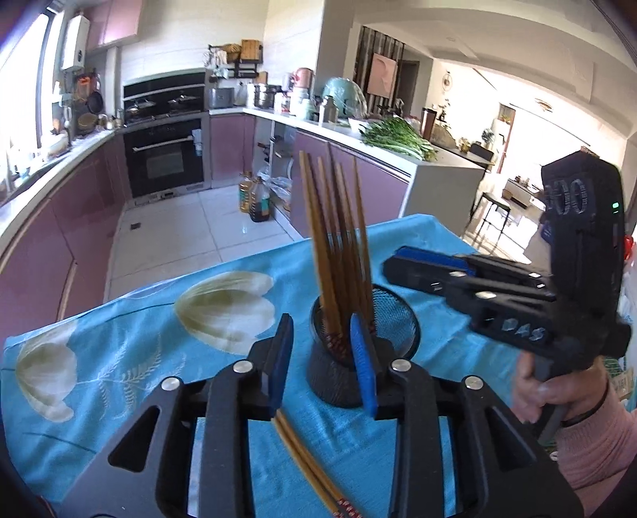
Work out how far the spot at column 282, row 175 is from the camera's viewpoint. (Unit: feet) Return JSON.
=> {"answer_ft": 5.5}
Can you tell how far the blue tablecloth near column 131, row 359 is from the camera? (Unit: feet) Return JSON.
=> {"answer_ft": 0.6}
